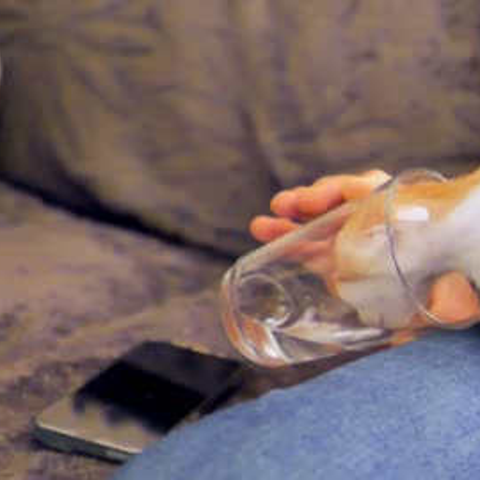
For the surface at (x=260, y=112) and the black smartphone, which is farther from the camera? The surface at (x=260, y=112)
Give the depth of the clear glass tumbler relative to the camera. 0.688m
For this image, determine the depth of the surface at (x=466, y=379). 0.605m
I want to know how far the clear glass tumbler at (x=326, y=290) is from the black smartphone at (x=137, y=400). 0.117m
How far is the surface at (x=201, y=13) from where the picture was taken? 0.891m
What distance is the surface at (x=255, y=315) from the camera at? 0.723m
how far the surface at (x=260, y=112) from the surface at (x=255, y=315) 0.193m
